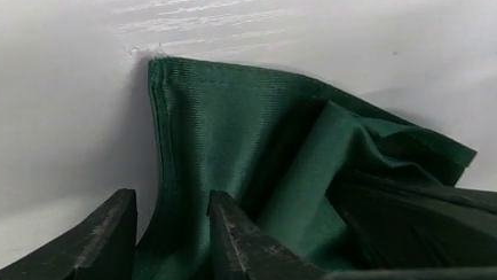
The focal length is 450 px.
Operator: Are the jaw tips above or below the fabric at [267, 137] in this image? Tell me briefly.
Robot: In the image, the jaw tips are below the fabric at [267, 137].
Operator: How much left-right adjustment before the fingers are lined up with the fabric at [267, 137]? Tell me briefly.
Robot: From here, 1.4 inches to the right.
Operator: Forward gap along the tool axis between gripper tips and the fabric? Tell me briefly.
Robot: It's 1.3 inches.
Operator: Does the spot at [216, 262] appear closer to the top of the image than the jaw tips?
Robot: No.
